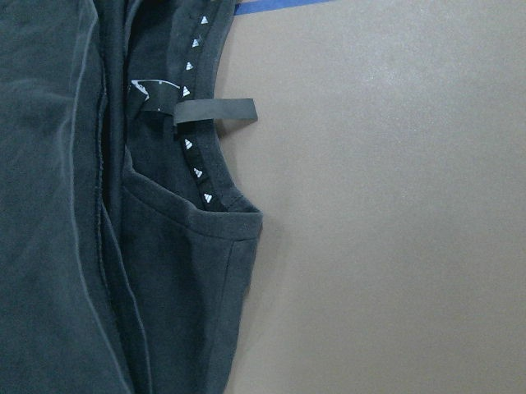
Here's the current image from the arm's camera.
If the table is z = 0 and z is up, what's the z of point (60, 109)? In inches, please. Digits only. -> 0.9
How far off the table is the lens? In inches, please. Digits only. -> 8.9
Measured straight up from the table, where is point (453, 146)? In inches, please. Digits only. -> 0.0
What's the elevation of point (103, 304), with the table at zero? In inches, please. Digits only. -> 1.2
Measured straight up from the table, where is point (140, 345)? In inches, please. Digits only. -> 0.6
